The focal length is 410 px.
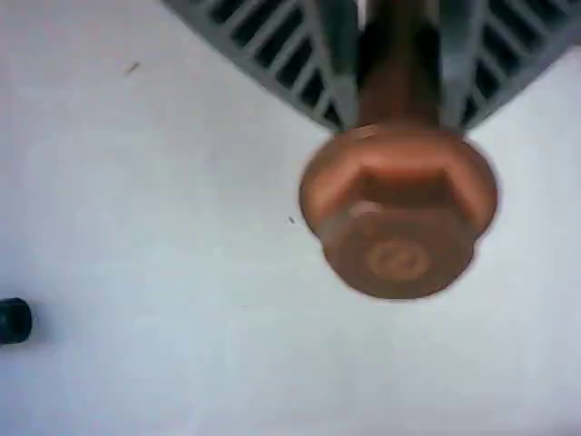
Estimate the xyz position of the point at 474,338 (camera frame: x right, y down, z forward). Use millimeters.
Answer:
(138, 90, 309)

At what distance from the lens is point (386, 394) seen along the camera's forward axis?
29.9 centimetres

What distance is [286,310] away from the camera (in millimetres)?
314

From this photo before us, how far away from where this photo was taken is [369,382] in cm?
30.1

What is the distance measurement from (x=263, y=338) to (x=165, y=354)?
0.242 feet

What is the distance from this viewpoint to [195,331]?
12.22 inches

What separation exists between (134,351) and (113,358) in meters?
0.02

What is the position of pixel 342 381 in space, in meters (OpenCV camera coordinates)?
(0.038, 0.119, 0.302)

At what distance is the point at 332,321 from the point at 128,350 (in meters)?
0.15

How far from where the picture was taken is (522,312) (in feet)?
1.03

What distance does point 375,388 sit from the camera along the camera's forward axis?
0.30m

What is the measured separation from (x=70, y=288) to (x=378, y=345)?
239 millimetres

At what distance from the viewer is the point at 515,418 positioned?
11.63 inches

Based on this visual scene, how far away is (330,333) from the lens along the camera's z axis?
0.31 m

